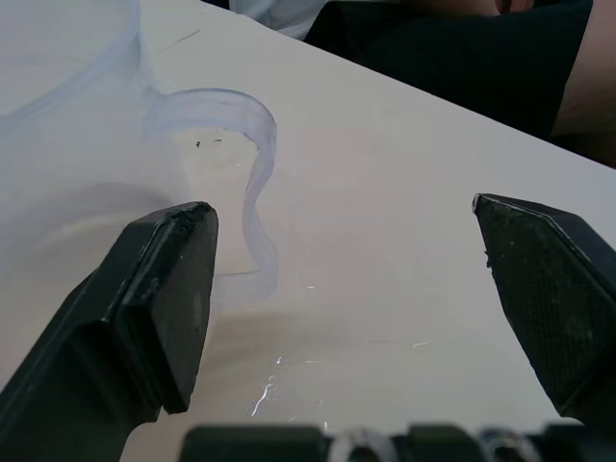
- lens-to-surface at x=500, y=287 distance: 3.4 inches
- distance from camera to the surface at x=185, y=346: 2.7 inches
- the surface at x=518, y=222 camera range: 3.1 inches
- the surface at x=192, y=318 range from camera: 2.9 inches
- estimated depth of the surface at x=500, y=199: 3.5 inches
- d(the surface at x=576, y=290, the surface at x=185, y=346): 2.7 inches
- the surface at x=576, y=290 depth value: 2.4 inches
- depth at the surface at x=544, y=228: 2.7 inches
